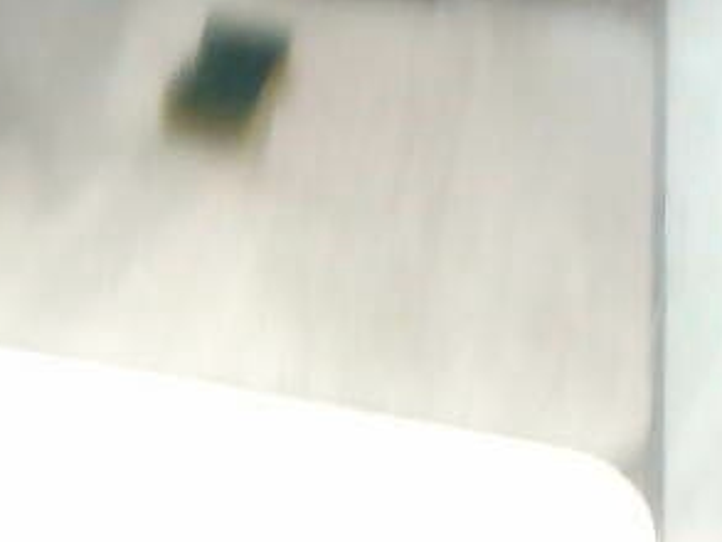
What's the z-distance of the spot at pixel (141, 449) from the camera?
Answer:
around 66.6cm
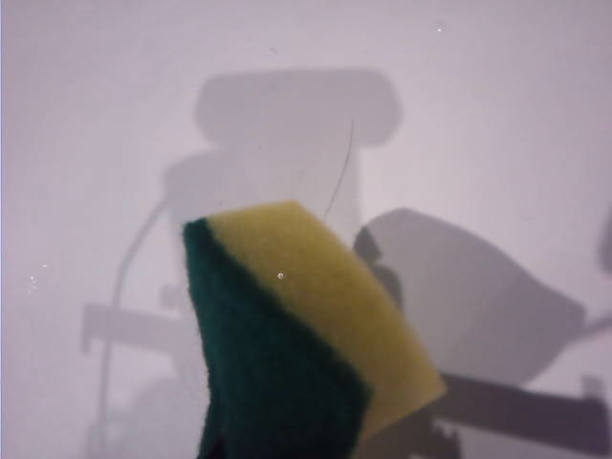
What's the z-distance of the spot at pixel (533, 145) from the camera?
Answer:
around 14.1cm
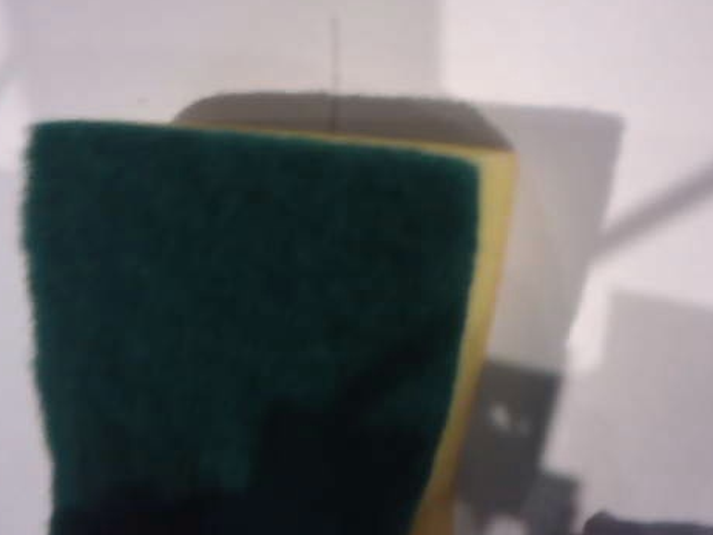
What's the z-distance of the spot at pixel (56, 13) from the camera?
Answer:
around 13.8cm
